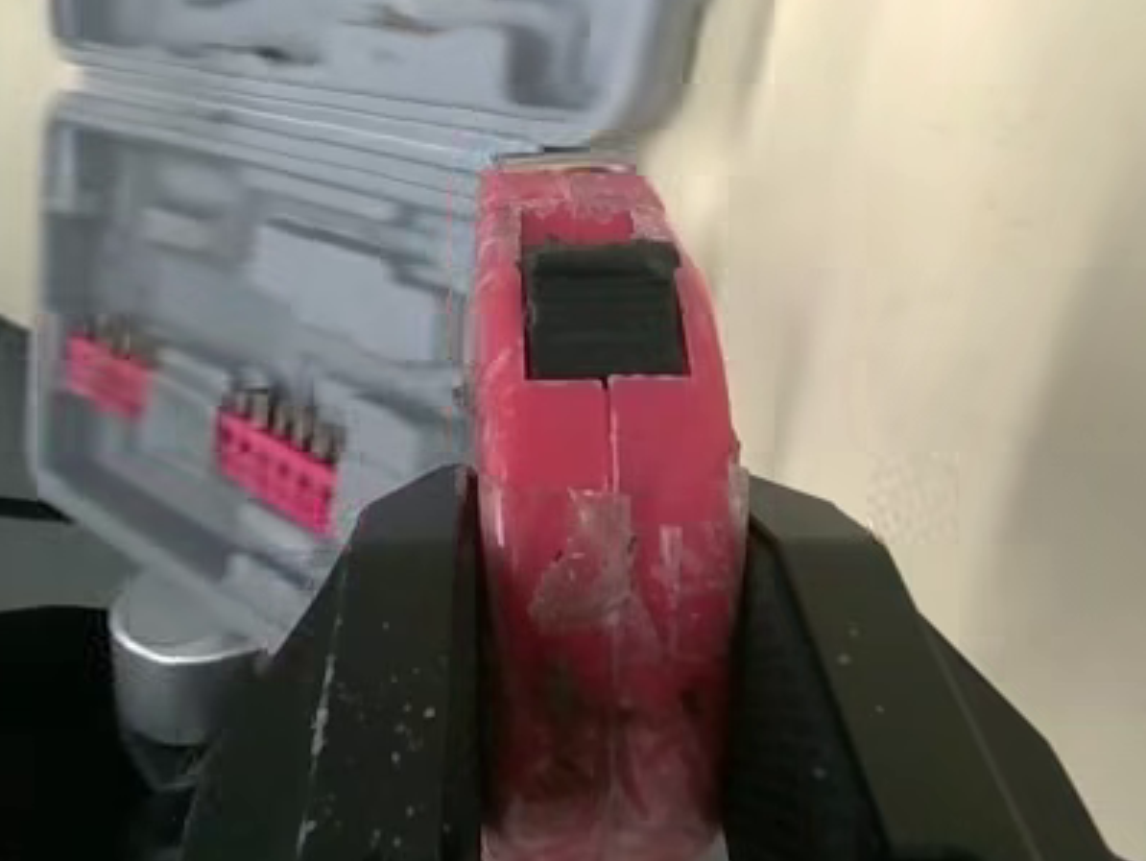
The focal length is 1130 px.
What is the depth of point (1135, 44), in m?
0.15
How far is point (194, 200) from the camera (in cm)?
28.8
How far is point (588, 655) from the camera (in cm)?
7.4
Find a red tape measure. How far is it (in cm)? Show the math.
Position in the image: (603, 554)
Opposite edges: (481, 533), (743, 527)
Span in pixels = √((743 − 481)² + (533 − 527)²) = 262 px
True span ≈ 1.7 cm
Depth = focal length × true span / span in pixels = 1130 × 1.7 / 262 = 7.3 cm
